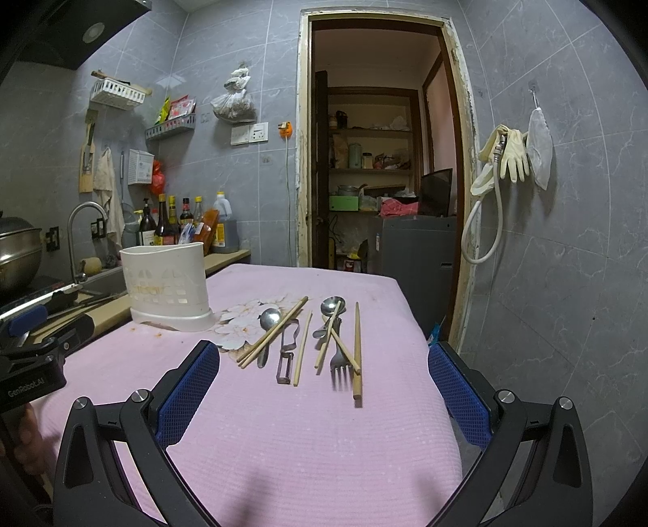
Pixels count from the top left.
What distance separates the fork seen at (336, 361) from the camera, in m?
0.275 meters

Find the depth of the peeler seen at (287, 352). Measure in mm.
301 millimeters

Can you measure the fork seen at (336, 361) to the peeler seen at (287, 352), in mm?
66 millimeters

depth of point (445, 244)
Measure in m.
1.293 meters

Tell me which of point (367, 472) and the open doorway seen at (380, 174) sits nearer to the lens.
point (367, 472)

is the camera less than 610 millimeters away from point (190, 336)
yes

